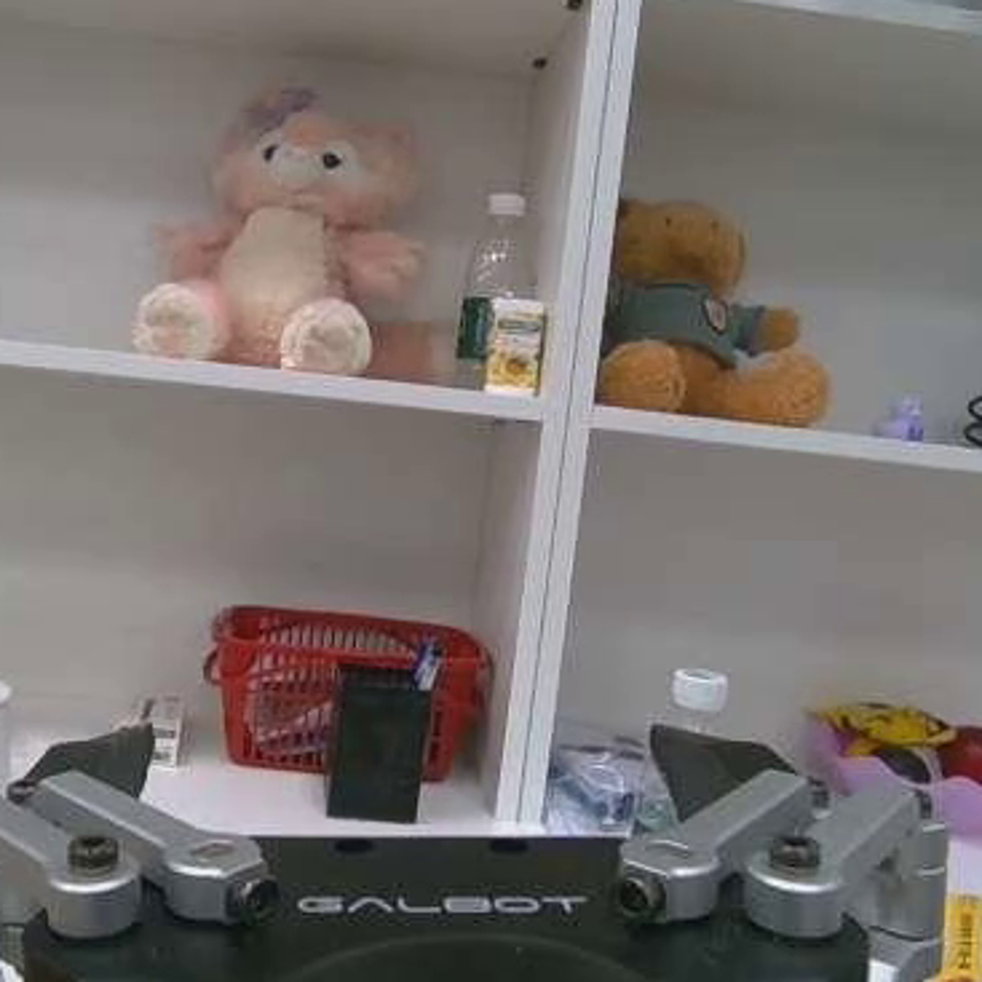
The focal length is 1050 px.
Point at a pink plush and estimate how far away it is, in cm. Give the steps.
Position in the image: (274, 276)
Edges: (220, 219), (406, 296)
Size in pixels = sqrt((406 - 220)^2 + (296 - 219)^2) = 201 px
True size ≈ 18.4 cm
Distance from the camera = focal length * true size / size in pixels = 1050 * 18.4 / 201 = 96.1 cm
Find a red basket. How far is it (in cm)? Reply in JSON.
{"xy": [274, 659], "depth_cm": 89.4}
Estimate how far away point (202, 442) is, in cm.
105.5
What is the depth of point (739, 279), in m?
1.063
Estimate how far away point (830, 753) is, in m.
1.018
